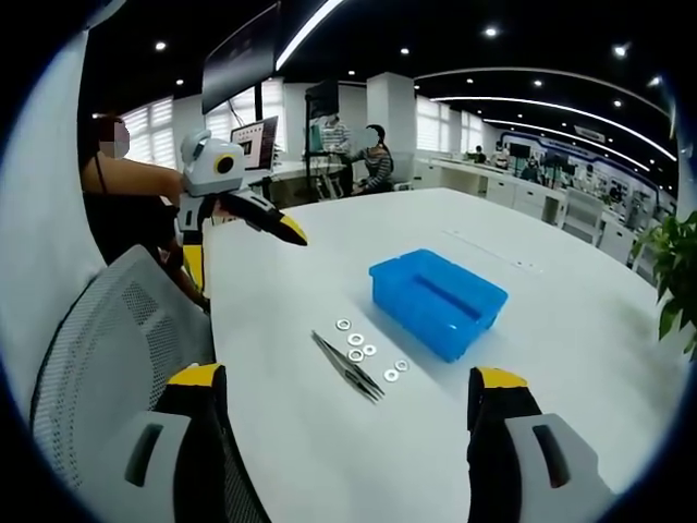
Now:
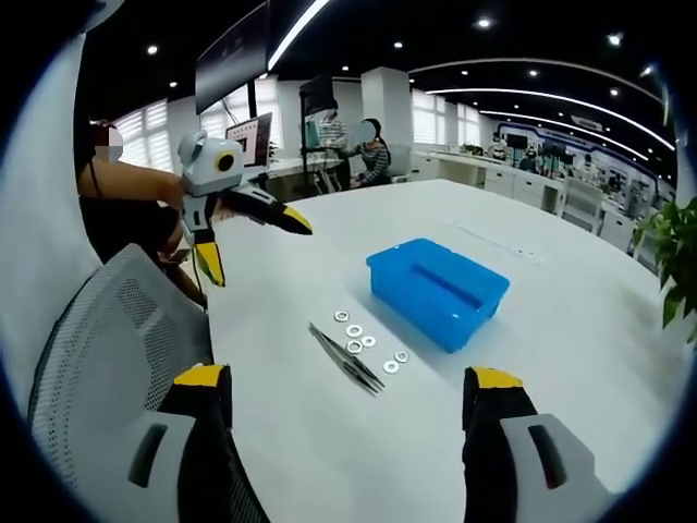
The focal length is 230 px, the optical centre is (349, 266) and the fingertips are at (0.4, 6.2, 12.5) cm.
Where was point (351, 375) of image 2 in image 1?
[352, 383]
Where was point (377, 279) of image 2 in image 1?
[378, 289]
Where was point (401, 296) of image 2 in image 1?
[401, 306]
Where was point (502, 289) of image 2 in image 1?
[500, 301]
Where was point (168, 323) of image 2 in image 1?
[170, 323]
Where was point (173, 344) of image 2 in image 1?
[175, 345]
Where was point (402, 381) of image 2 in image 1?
[402, 390]
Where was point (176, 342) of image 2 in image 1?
[178, 343]
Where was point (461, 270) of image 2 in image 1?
[460, 282]
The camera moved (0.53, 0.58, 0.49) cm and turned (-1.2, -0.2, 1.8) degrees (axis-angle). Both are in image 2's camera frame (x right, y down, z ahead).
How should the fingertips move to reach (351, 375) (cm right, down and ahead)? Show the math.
Match in image 1: (352, 383)
Lens distortion: small
With the camera's turn undone = (352, 383) rotated by (1.2, 0.2, -1.8) degrees = (356, 377)
Parallax in x = 356 - 351 = 5 px, too small to triangulate
Estimated depth ≈ 21.4 cm
Right of the camera ≈ 0.1 cm
Down from the camera ≈ 11.1 cm
From the fingertips = (right, down, depth) - fingertips = (0.1, 11.1, 21.4) - (0.4, 6.2, 12.5) = (-0.3, 4.9, 8.9) cm
Between the fingers? no
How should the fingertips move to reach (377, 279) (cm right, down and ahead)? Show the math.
Match in image 1: (378, 289)
Lens distortion: small
With the camera's turn undone = (378, 289) rotated by (1.2, 0.2, -1.8) degrees = (379, 283)
Parallax in y = 283 - 279 = 4 px, too small to triangulate
Estimated depth ≈ 30.7 cm
Right of the camera = (x - centre x) × depth / focal length = (377 - 349) × 30.7 / 230 = 3.7 cm
Down from the camera = (y - centre y) × depth / focal length = (279 - 266) × 30.7 / 230 = 1.7 cm
From the fingertips = (right, down, depth) - fingertips = (3.7, 1.7, 30.7) - (0.4, 6.2, 12.5) = (3.3, -4.5, 18.2) cm
Between the fingers? no
